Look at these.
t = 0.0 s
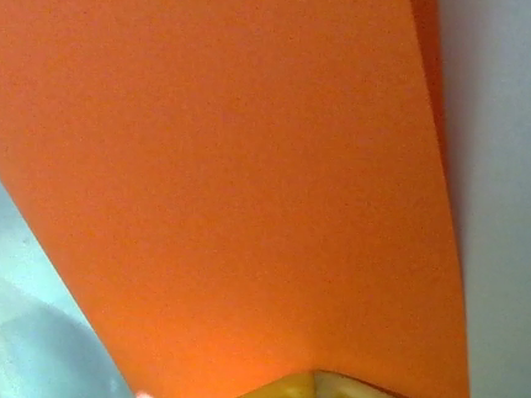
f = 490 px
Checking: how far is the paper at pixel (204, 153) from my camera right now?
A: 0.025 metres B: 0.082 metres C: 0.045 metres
B
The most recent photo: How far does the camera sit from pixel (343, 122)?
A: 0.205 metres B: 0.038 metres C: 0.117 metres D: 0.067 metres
D
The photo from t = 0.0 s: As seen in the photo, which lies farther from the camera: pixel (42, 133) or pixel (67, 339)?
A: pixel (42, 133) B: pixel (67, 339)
B
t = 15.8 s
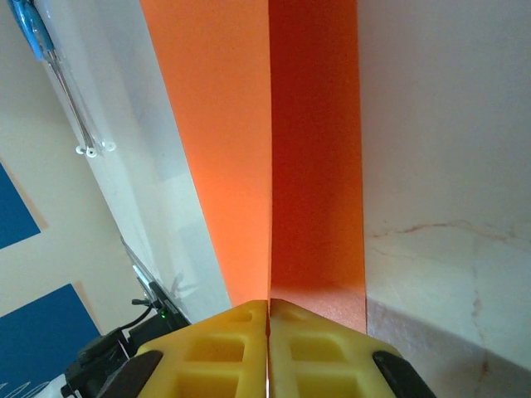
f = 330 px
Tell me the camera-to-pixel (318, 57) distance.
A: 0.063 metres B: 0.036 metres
A
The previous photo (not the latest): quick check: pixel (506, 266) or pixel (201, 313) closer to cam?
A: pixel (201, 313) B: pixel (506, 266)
B
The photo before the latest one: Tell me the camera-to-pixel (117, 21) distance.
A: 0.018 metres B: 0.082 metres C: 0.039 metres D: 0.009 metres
B
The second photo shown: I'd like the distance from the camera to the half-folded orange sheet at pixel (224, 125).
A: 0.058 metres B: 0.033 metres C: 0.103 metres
C
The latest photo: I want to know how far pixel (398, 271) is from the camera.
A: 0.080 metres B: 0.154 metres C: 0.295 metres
A
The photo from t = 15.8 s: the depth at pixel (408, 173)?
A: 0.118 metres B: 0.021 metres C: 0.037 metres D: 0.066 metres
D
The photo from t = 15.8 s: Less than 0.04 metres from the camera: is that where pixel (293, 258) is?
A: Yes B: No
B
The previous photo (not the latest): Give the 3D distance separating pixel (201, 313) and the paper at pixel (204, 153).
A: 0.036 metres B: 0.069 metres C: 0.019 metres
A
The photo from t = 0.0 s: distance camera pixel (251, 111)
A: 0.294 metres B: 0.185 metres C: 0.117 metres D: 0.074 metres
D
